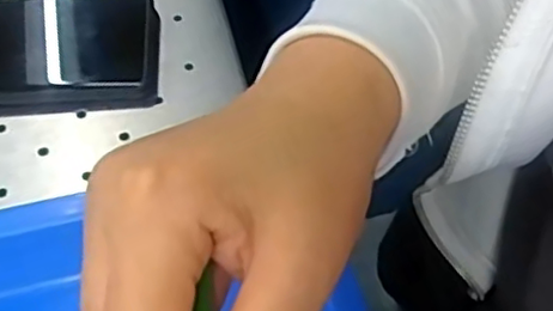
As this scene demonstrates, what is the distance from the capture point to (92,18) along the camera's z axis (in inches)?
15.69

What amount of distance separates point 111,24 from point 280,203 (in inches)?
9.75

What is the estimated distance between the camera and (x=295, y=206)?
0.186m

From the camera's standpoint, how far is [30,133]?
37.4 cm

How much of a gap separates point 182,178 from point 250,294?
3.3 cm

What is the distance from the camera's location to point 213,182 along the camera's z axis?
0.182 m

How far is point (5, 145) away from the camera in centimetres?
36.8

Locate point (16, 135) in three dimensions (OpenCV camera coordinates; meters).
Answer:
(-0.130, -0.011, 0.372)

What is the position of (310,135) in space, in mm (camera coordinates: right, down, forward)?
(10, -6, 200)

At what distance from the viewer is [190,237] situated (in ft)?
0.590

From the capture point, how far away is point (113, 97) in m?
0.382

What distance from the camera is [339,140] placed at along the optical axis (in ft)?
0.682

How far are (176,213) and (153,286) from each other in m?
0.018

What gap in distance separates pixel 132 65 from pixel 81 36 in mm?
33

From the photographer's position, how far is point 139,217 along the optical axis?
176mm

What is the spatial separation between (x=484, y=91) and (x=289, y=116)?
7.7 centimetres

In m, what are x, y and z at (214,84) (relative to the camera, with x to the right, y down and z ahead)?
(-0.033, -0.039, 0.391)
